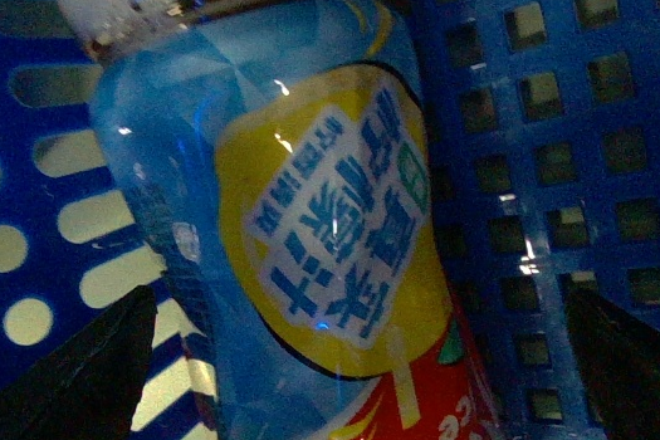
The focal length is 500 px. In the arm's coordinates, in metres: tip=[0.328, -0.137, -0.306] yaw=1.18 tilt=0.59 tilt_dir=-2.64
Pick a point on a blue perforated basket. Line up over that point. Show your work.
Blue perforated basket: pixel (567, 74)
Spot straight below the gripper: (355, 306)
Gap right in the picture ≈ 0.033 m
Gap up in the picture ≈ 0.047 m
Picture right, in the arm's axes = (cos(yaw), sin(yaw)) = (cos(1.18), sin(1.18)) = (0.381, 0.925)
Picture up, in the arm's axes = (-sin(yaw), cos(yaw)) = (-0.925, 0.381)
Move = gap right × picture right + gap up × picture up = 0.033 × (0.381, 0.925) + 0.047 × (-0.925, 0.381) = (-0.031, 0.048) m
Target = tip + move = (0.328, -0.137) + (-0.031, 0.048) = (0.297, -0.089) m
Length of the move = √((-0.031)² + 0.048²) = 0.057 m
Lined up to begin with (within 0.02 m)? 0.057 ≥ 0.02, so no
